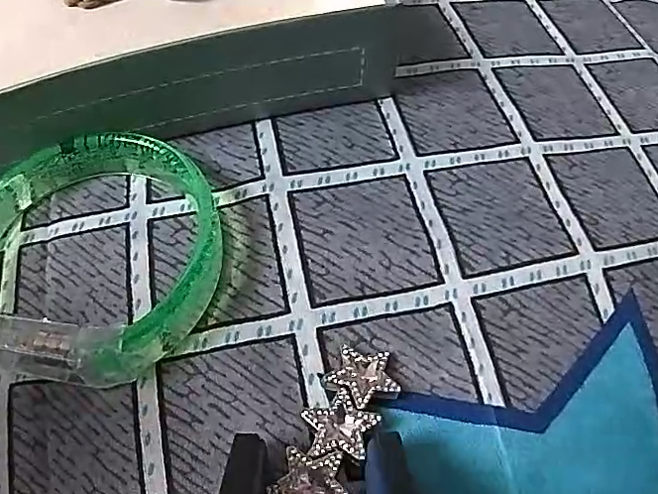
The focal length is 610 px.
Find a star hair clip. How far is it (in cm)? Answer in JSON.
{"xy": [308, 482], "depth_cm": 12.5}
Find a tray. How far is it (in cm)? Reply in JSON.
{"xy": [291, 25], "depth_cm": 15.2}
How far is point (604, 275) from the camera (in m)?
0.151
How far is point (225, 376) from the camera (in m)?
0.140
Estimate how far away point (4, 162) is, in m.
0.165
